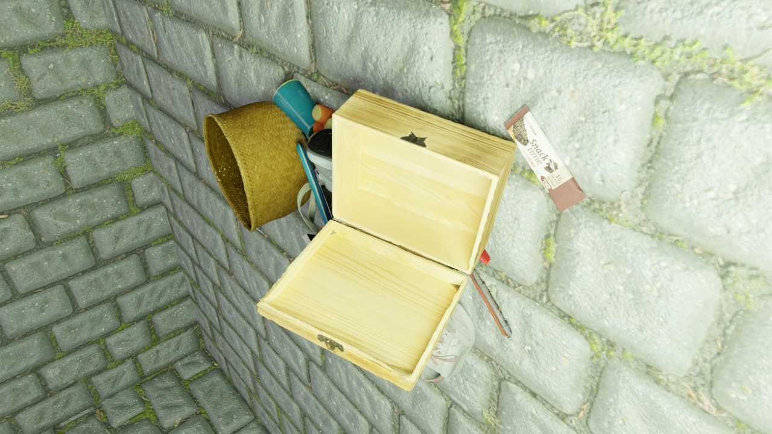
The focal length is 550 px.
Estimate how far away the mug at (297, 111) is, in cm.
126.8
